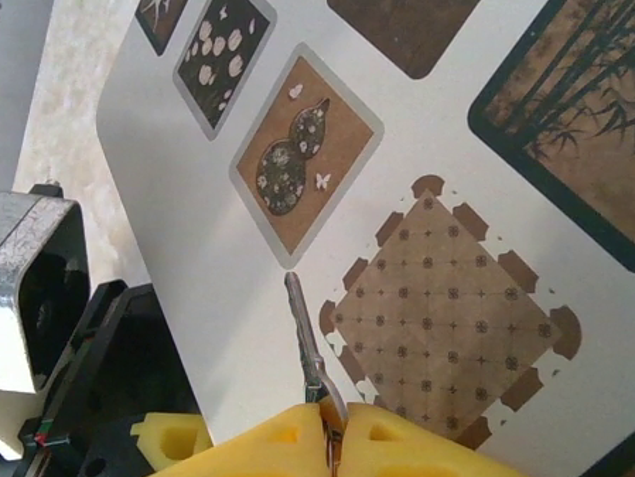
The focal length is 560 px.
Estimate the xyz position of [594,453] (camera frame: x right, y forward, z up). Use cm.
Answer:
(3.5, 7.0, -2.7)

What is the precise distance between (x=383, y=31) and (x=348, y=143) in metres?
0.023

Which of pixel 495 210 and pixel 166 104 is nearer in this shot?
pixel 495 210

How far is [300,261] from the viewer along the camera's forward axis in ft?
0.383

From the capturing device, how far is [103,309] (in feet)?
0.688

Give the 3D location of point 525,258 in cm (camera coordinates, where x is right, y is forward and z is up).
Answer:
(3.0, 8.0, -0.3)

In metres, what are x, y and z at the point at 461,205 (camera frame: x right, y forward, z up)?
(0.023, 0.089, 0.005)

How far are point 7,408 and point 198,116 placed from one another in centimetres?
10.6

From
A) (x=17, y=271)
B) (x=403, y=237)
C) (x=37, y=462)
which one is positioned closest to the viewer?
(x=403, y=237)

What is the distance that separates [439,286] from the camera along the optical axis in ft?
0.298

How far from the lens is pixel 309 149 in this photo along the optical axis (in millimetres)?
120

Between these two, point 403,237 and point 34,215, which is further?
point 34,215

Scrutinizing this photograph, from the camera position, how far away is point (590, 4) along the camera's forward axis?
0.258 feet

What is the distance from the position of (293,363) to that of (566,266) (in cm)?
5.9

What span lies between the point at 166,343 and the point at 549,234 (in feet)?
0.523

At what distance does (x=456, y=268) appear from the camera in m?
0.089

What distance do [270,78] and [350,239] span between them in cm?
5.1

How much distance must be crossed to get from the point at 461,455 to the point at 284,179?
2.78 inches

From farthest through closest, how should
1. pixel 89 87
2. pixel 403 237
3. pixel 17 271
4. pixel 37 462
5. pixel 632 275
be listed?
pixel 89 87
pixel 37 462
pixel 17 271
pixel 403 237
pixel 632 275

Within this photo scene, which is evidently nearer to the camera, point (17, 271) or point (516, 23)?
point (516, 23)

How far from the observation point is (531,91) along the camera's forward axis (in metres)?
0.082

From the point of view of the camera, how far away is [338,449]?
0.077 m

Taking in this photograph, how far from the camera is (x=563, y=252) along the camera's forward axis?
0.076 m
